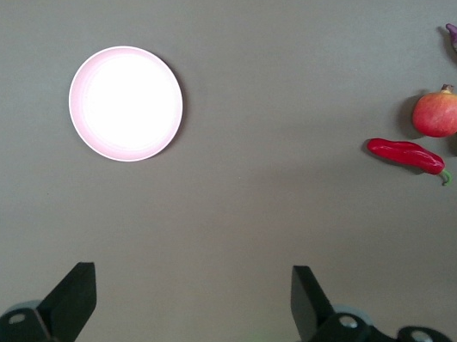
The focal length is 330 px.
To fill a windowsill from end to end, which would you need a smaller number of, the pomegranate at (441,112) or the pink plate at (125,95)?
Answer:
The pink plate
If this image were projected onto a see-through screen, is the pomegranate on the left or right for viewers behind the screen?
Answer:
Left
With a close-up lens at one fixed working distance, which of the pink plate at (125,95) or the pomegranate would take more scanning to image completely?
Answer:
The pink plate
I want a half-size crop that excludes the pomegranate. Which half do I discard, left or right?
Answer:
Right
